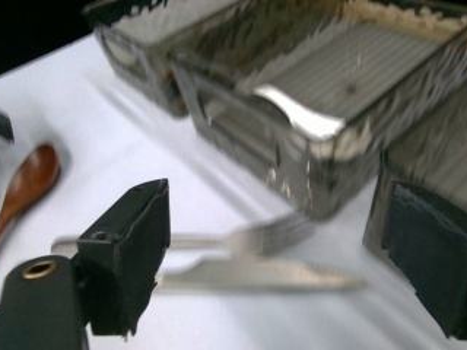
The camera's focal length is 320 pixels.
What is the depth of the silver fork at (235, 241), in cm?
20.9
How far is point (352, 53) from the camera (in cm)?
33.1
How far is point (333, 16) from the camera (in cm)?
34.0
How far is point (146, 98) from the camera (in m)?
0.345
